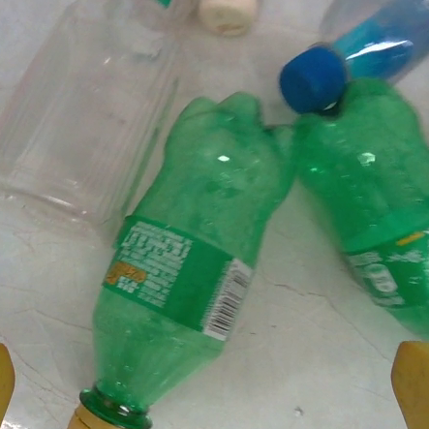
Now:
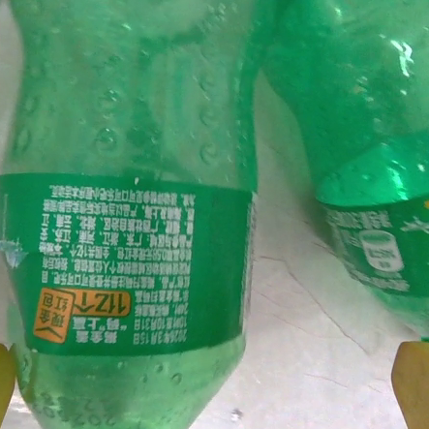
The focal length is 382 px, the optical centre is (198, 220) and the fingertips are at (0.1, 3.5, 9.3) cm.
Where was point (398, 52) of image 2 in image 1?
[364, 159]
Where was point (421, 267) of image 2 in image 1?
[407, 285]
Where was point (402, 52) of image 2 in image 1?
[366, 159]
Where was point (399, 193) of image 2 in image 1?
[380, 238]
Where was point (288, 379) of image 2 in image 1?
[338, 388]
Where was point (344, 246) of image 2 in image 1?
[363, 280]
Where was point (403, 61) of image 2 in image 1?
[367, 163]
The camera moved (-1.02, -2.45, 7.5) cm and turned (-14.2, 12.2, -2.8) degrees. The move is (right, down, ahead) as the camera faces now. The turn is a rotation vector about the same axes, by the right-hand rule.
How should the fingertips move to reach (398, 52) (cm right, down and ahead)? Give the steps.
Same point in image 1: (364, 159)
Lens distortion: small
Without the rotation = (364, 159) rotated by (14.2, -12.2, 2.8) degrees = (287, 70)
Shift in x = 287 - 398 = -111 px
Pixels from centre = 287 - 198 = 89 px
Depth = (focal length * move right - pixels from centre * move ahead) / shift = (382 * (-1.02) - 89 * 7.5) / (-111) = (-389.64 - 667.5) / (-111) = -1057.14 / (-111) = 9.5 cm
Right of the camera = (x - centre x) * depth / focal length = (398 - 198) * 9.5 / 382 = 5.0 cm
Down from the camera = (y - centre y) * depth / focal length = (52 - 220) * 9.5 / 382 = -4.2 cm
Offset = (right, down, depth) - fingertips = (5.0, -4.2, 9.5) - (0.1, 3.5, 9.3) = (4.9, -7.7, 0.2) cm
If I closed now, would that point be between the fingertips? no
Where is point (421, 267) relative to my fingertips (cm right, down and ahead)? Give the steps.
Same point in image 1: (407, 285)
Lens distortion: small
Without the rotation = (407, 285) rotated by (14.2, -12.2, 2.8) degrees = (308, 195)
Shift in x = 308 - 421 = -113 px
Pixels from centre = 308 - 198 = 110 px
Depth = (focal length * move right - pixels from centre * move ahead) / shift = (382 * (-1.02) - 110 * 7.5) / (-113) = (-389.64 - 825) / (-113) = -1214.64 / (-113) = 10.7 cm
Right of the camera = (x - centre x) * depth / focal length = (421 - 198) * 10.7 / 382 = 6.2 cm
Down from the camera = (y - centre y) * depth / focal length = (267 - 220) * 10.7 / 382 = 1.3 cm
Offset = (right, down, depth) - fingertips = (6.2, 1.3, 10.7) - (0.1, 3.5, 9.3) = (6.1, -2.2, 1.4) cm
If I closed now, would that point be between the fingertips? no
